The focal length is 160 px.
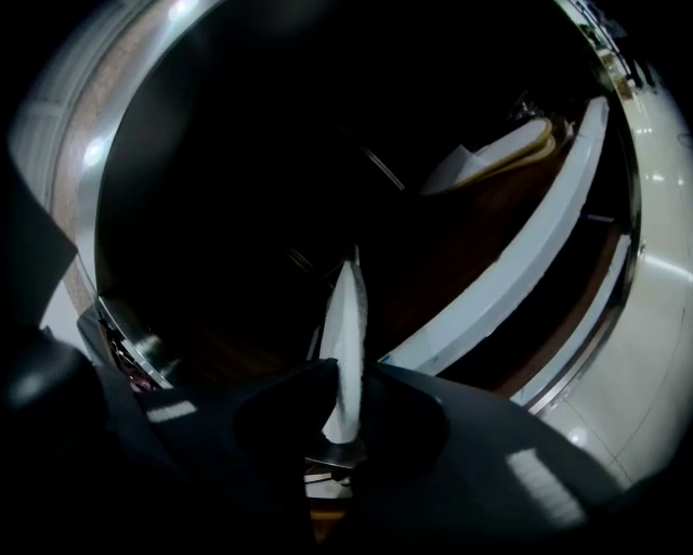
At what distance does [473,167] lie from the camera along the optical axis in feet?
0.583

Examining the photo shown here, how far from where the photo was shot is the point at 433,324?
0.108m

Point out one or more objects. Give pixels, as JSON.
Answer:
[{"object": "slipper", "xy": [349, 310]}]

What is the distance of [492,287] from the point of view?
0.292 feet

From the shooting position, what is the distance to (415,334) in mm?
114

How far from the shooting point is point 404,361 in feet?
0.351

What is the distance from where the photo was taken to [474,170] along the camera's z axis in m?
0.177

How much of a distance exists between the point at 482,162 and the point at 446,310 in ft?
0.757

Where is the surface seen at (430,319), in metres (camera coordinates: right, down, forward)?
(0.062, 0.031, 0.114)

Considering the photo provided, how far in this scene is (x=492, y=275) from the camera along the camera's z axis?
0.304ft

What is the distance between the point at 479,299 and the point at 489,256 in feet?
0.136

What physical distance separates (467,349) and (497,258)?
70 mm

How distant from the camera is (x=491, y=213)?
134 millimetres

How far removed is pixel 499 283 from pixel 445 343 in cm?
5.4

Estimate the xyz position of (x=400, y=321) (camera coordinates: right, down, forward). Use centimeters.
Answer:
(4.5, 3.8, 13.8)
